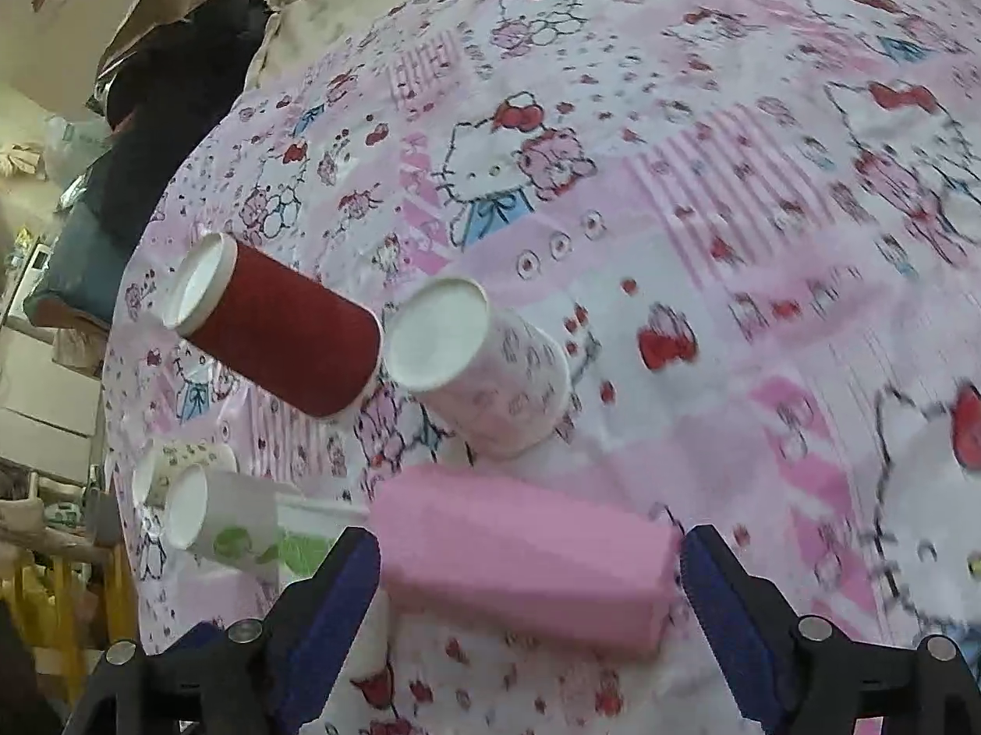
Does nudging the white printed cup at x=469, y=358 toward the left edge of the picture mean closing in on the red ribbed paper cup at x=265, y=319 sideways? yes
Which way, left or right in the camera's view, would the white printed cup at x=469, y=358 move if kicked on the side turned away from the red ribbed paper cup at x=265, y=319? left
